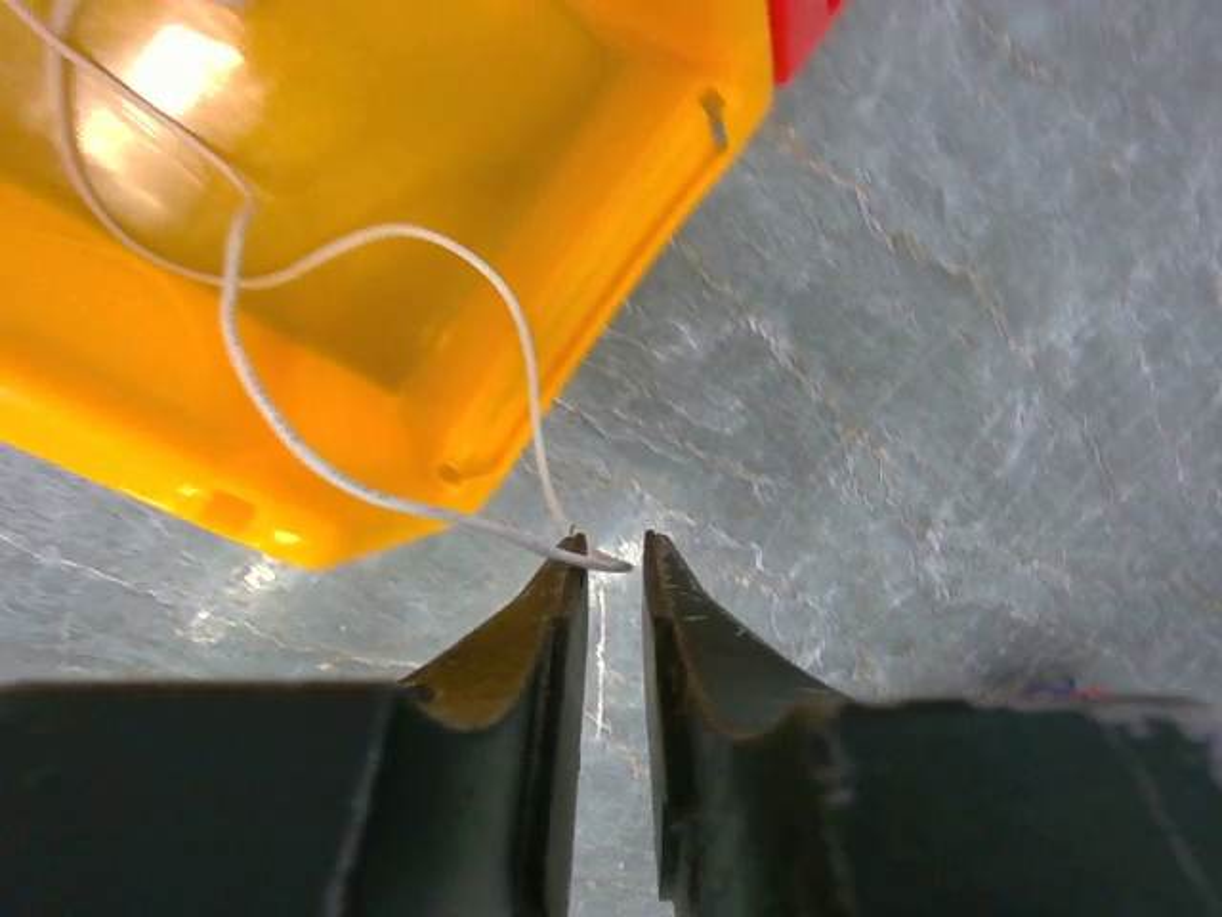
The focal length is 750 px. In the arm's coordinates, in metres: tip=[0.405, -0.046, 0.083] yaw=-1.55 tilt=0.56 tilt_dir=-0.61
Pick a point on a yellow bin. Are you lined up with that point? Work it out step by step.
Yellow bin: pixel (548, 132)
Going straight down, the gripper lands at: (524, 433)
Gap right in the image ≈ 0.009 m
Gap up in the image ≈ 0.077 m
Image right, in the arm's axes = (cos(yaw), sin(yaw)) = (cos(-1.55), sin(-1.55)) = (0.021, -1.000)
Image up, in the arm's axes = (-sin(yaw), cos(yaw)) = (1.000, 0.021)
Move = gap right × image right + gap up × image up = 0.009 × (0.021, -1.000) + 0.077 × (1.000, 0.021) = (0.077, -0.007) m
Target = tip + move = (0.405, -0.046) + (0.077, -0.007) = (0.482, -0.053) m
Length of the move = √(0.077² + (-0.007)²) = 0.077 m
Lined up (within 0.02 m)? 0.077 ≥ 0.02, so no
